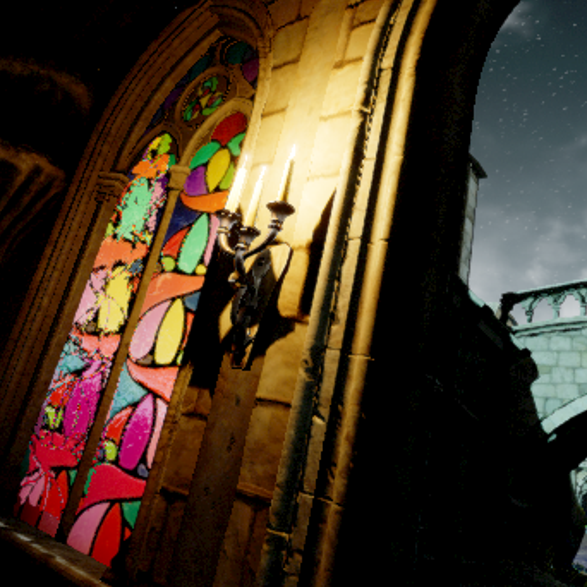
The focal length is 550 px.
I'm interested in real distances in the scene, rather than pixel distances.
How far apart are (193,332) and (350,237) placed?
1140 mm

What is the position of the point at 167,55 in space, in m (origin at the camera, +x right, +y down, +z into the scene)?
(-1.14, -2.13, 4.69)

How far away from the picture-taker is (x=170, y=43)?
4640 mm

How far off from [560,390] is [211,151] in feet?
39.7

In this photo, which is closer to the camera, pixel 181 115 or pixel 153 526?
pixel 153 526

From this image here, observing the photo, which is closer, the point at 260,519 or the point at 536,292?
the point at 260,519

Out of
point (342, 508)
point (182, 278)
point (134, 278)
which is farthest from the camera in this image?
point (134, 278)

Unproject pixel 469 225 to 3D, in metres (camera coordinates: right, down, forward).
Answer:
(5.75, -2.32, 18.74)

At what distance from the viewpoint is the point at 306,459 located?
2.17m

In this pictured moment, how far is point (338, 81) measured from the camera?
9.55 feet

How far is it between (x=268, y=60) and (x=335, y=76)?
0.89m

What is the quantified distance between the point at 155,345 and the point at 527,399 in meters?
12.0

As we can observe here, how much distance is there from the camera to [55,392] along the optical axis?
4.20 m

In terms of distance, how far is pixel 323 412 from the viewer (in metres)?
2.20

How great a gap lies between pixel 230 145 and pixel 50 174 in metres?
3.31

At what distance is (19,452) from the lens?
395cm

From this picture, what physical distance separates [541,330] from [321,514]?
15.2 metres

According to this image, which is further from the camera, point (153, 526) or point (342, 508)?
point (153, 526)

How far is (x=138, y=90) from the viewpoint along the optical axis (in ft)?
15.5

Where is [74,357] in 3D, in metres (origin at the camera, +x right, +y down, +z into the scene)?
(-1.82, 0.52, 4.43)

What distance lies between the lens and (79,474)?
3496 millimetres

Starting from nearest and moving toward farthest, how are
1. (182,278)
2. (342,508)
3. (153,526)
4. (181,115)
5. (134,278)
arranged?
(342,508)
(153,526)
(181,115)
(182,278)
(134,278)

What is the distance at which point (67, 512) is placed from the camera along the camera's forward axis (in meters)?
3.43
